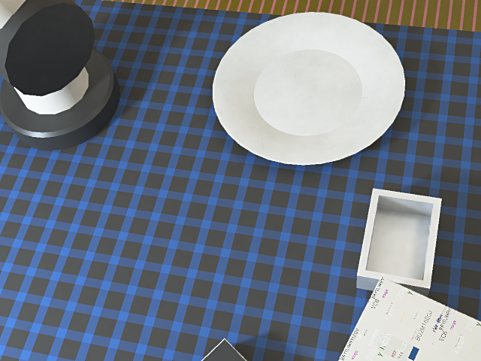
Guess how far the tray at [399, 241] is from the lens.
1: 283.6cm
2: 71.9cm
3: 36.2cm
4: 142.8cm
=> 2: 71.9cm
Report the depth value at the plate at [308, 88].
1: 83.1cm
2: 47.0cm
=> 1: 83.1cm
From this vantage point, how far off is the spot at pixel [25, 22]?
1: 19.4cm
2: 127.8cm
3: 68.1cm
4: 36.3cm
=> 3: 68.1cm
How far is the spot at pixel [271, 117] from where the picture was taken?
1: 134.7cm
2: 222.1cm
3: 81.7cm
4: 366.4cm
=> 3: 81.7cm
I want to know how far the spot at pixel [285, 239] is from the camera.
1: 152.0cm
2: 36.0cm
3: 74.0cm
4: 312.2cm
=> 3: 74.0cm
